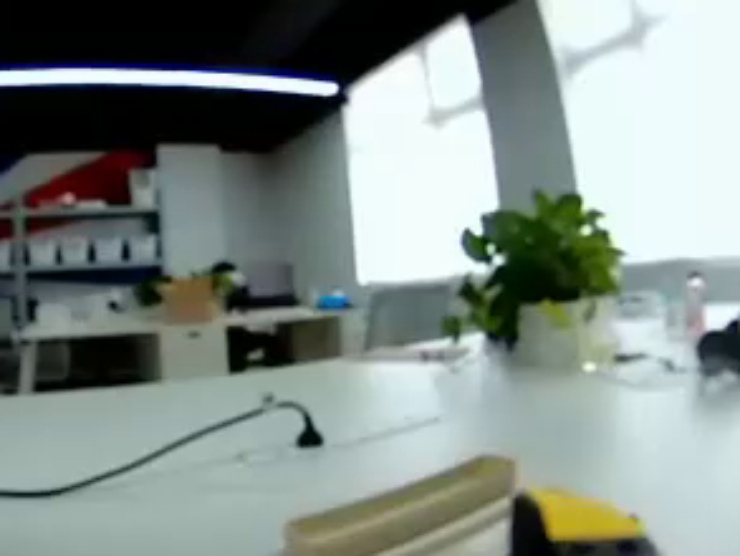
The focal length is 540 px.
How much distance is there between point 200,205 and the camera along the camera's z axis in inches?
201.00

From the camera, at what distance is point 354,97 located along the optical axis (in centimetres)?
452.0

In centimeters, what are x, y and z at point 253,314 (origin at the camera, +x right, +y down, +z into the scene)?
(-71.5, 22.8, 321.4)

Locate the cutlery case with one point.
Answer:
(400,511)

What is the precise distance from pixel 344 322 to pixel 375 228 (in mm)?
1171

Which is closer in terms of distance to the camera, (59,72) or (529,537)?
(529,537)

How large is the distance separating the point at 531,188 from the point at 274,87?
2248 mm

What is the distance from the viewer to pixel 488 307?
3.713 ft

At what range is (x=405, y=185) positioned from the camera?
406.8cm

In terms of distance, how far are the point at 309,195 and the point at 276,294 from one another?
1870 millimetres

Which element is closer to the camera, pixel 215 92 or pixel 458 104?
pixel 458 104

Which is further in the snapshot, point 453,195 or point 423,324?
point 453,195

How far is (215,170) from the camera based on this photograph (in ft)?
17.283

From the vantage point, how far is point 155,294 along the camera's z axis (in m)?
3.236

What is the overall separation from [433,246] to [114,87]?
3.154 meters

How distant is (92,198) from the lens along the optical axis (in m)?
4.619

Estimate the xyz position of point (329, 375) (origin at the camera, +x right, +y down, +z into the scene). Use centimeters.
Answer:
(-8.5, 21.4, 115.6)

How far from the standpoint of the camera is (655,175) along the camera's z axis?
2357 millimetres
